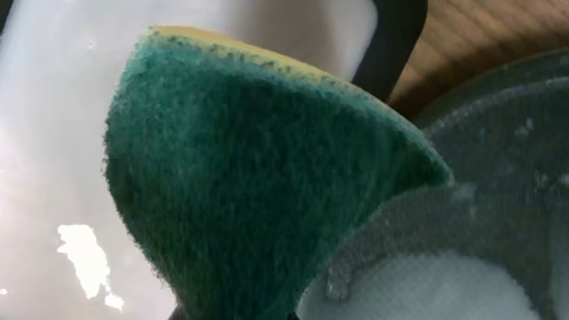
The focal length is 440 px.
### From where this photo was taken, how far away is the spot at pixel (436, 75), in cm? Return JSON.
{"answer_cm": 25}

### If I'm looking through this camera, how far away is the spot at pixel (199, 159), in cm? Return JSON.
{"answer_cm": 6}

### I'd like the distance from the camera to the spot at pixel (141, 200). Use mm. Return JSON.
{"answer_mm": 66}

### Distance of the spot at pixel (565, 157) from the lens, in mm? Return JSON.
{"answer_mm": 267}

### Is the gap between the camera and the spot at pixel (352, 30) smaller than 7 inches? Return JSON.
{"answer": false}

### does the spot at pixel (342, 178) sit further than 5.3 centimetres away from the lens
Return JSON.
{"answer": true}

